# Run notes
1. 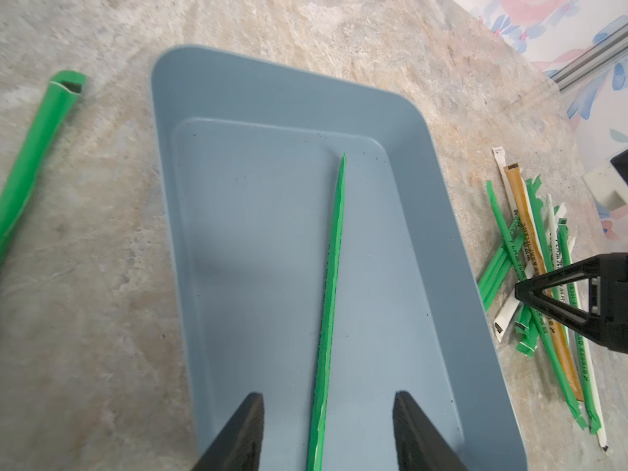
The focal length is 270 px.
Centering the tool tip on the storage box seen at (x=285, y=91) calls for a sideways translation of 1.1 inches left.
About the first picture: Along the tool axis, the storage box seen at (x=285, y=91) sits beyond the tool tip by 5.0 inches.
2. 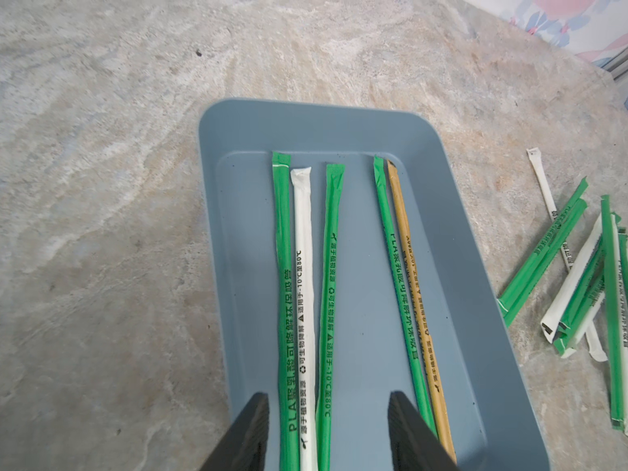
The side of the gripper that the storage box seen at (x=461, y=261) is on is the right.
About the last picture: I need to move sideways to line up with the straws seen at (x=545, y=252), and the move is 8.8 inches right.
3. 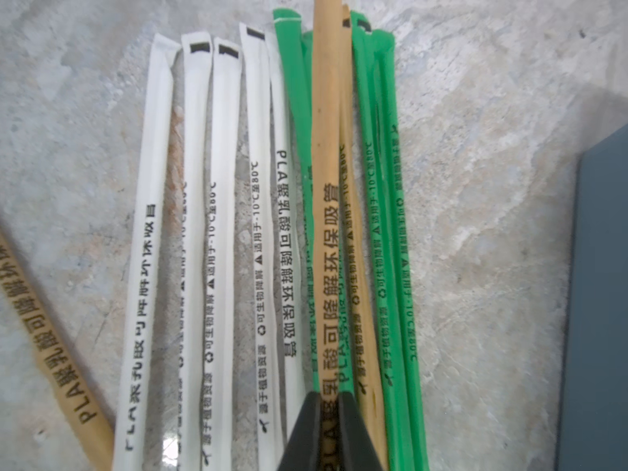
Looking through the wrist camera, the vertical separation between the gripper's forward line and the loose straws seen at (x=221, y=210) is 1.8 inches up.
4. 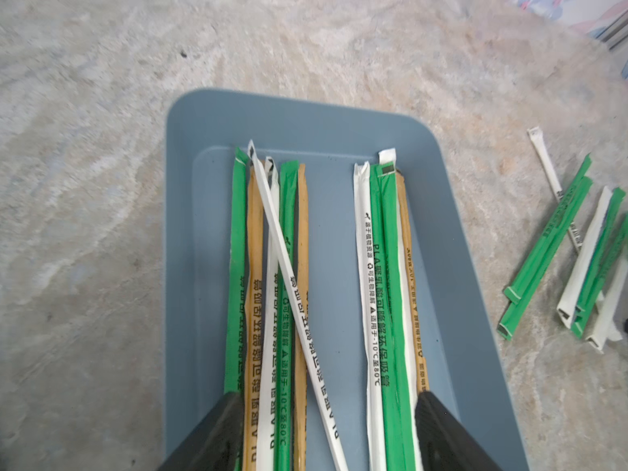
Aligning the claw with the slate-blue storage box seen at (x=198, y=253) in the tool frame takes 3.2 inches left and 0.3 inches up.
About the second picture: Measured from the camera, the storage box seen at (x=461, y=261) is 8.4 inches away.
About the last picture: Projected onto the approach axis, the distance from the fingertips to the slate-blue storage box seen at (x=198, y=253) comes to 3.4 inches.
